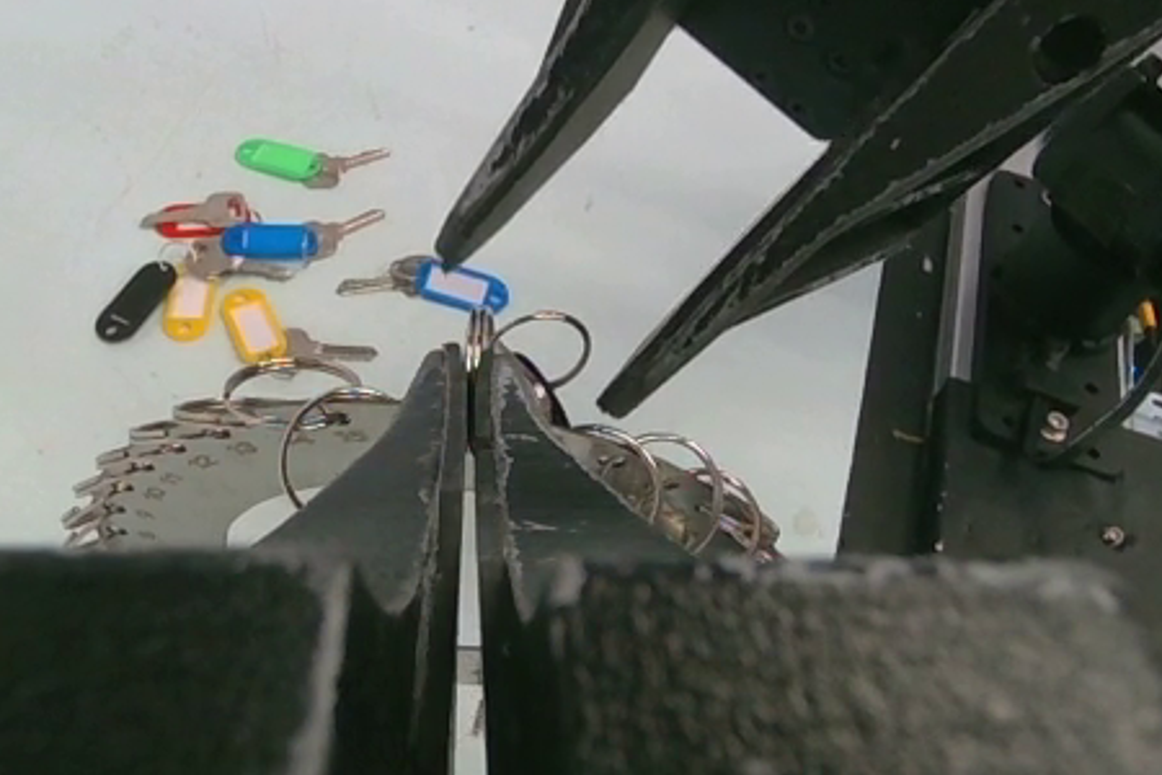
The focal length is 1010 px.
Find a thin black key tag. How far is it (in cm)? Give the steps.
Pixel: (148, 288)
Edge pixels: (105, 339), (168, 264)
Size in the image = sqrt((168 - 105)**2 + (339 - 264)**2) = 98 px
Actual size ~ 4.7 cm
Distance from the camera = focal length * actual size / size in the image = 1010 * 4.7 / 98 = 48.4 cm
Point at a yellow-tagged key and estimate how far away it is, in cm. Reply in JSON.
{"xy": [256, 334], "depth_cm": 47.8}
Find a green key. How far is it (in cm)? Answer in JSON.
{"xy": [275, 158], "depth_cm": 55.5}
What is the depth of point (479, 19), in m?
0.663
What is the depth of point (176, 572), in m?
0.035
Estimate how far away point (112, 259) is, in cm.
50.3
